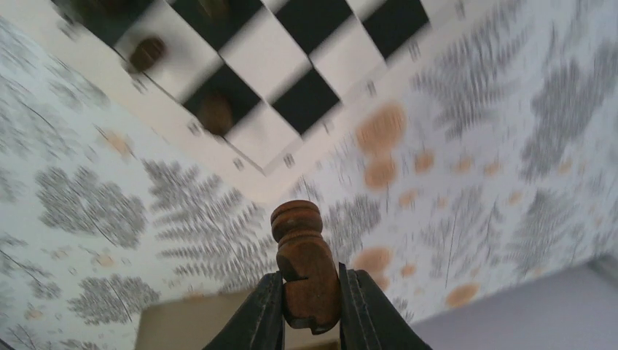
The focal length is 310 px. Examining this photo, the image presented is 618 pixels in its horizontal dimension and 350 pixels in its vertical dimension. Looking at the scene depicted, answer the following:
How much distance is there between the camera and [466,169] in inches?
11.01

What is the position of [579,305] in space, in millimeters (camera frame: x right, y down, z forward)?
(374, 177, 430)

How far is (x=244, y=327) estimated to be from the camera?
0.201ft

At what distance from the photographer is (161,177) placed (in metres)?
0.206

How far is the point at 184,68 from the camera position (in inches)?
6.85

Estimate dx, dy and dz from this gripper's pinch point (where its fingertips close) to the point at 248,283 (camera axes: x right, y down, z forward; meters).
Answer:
(-0.057, 0.061, 0.186)

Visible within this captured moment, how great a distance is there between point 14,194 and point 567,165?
460 millimetres

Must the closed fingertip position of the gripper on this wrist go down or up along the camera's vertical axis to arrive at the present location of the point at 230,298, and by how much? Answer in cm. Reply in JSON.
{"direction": "down", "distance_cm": 7.4}

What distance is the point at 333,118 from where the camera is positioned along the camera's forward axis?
0.216 metres

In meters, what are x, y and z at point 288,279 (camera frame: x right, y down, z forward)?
(-0.006, 0.030, 0.091)

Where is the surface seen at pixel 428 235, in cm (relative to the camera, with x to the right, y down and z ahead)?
(11.9, 5.9, 31.6)

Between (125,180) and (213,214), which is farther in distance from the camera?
(213,214)

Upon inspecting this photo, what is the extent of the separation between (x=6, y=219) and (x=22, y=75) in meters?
0.095

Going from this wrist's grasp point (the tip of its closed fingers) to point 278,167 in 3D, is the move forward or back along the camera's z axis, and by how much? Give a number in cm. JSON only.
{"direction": "forward", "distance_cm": 12.9}

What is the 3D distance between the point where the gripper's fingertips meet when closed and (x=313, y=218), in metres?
0.022

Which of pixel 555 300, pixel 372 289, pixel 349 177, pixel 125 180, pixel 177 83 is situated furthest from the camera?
pixel 555 300

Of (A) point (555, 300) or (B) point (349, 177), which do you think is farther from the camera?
(A) point (555, 300)

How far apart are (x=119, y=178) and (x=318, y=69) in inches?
5.65

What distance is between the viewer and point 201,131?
0.641 ft

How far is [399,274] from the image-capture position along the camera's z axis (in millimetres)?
338

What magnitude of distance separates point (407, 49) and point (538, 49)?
11.2 cm

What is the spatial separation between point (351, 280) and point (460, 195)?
250 mm

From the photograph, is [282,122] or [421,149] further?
[421,149]

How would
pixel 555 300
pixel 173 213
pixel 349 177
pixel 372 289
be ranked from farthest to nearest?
pixel 555 300, pixel 349 177, pixel 173 213, pixel 372 289

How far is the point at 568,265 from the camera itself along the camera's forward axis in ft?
1.447

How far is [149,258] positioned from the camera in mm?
237

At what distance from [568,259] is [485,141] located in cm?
30.4
